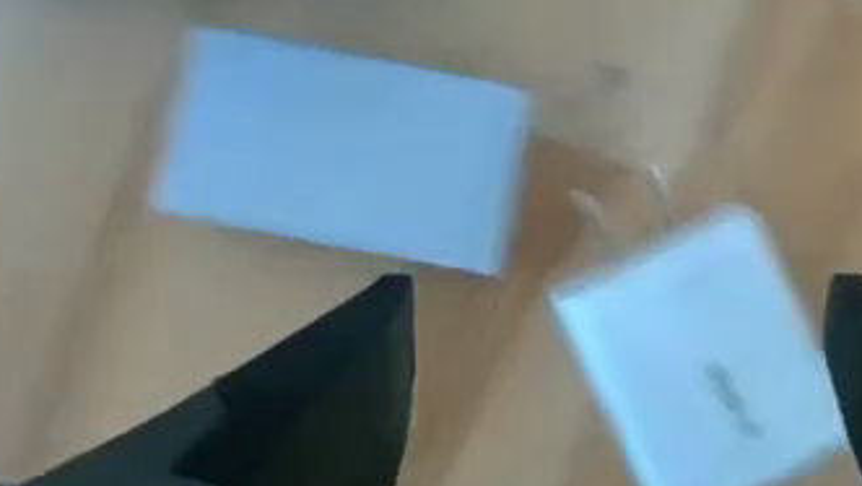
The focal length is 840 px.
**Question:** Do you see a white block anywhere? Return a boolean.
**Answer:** true

